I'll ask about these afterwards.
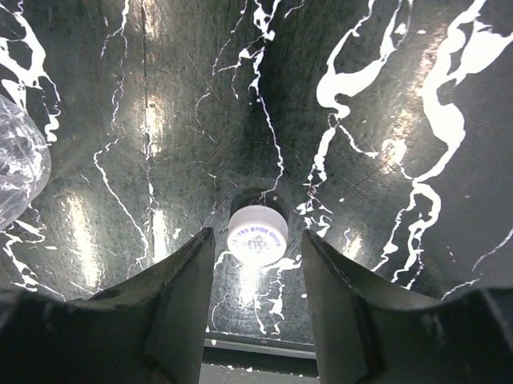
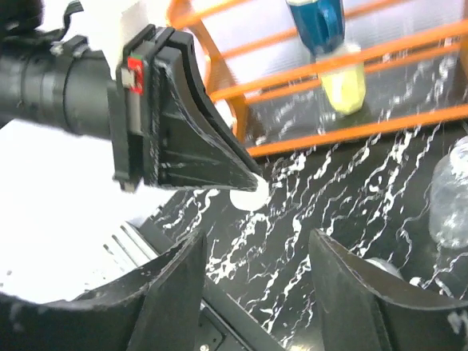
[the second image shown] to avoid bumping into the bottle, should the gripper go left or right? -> left
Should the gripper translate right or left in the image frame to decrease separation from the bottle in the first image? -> left
